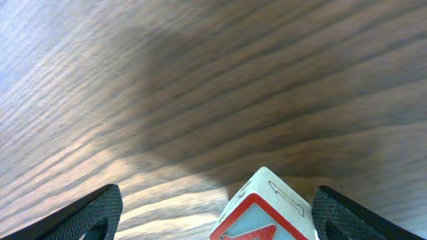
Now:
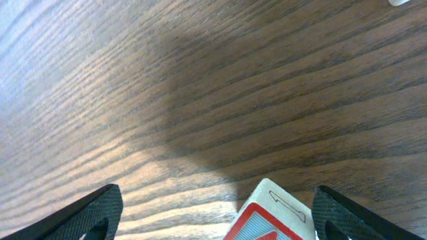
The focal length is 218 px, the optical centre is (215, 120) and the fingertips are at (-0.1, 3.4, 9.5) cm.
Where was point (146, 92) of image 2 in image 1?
[107, 87]
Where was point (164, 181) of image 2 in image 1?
[133, 178]
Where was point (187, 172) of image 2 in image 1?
[154, 166]
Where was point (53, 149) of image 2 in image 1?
[17, 154]
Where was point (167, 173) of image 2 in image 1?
[134, 169]
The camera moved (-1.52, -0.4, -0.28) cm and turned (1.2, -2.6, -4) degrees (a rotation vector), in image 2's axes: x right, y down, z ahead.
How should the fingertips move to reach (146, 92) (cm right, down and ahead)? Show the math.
Match in image 1: (107, 87)
Lens distortion: small
Without the rotation = (107, 87) rotated by (-1.2, 2.6, 4) degrees = (122, 85)
Shift in x = 122 - 146 = -24 px
Pixels from centre = 122 - 215 = -93 px
Depth = (focal length * move right - pixels from centre * move ahead) / shift = (218 * (-1.52) - (-93) * (-0.28)) / (-24) = (-331.36 - 26.04) / (-24) = -357.4 / (-24) = 14.9 cm
Right of the camera = (x - centre x) * depth / focal length = (146 - 215) * 14.9 / 218 = -4.7 cm
Down from the camera = (y - centre y) * depth / focal length = (92 - 120) * 14.9 / 218 = -1.9 cm
Offset = (right, down, depth) - fingertips = (-4.7, -1.9, 14.9) - (-0.1, 3.4, 9.5) = (-4.6, -5.3, 5.4) cm
Between the fingers? no
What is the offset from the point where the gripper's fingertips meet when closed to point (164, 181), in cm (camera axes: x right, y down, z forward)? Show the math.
Match in image 1: (133, 178)
Lens distortion: small
Without the rotation = (133, 178) rotated by (-1.2, 2.6, 4) degrees = (140, 176)
Shift in x = 140 - 164 = -24 px
Pixels from centre = 140 - 215 = -75 px
Depth = (focal length * move right - pixels from centre * move ahead) / shift = (218 * (-1.52) - (-75) * (-0.28)) / (-24) = (-331.36 - 21) / (-24) = -352.36 / (-24) = 14.7 cm
Right of the camera = (x - centre x) * depth / focal length = (164 - 215) * 14.7 / 218 = -3.4 cm
Down from the camera = (y - centre y) * depth / focal length = (181 - 120) * 14.7 / 218 = 4.1 cm
Offset = (right, down, depth) - fingertips = (-3.4, 4.1, 14.7) - (-0.1, 3.4, 9.5) = (-3.3, 0.7, 5.2) cm
Between the fingers? no
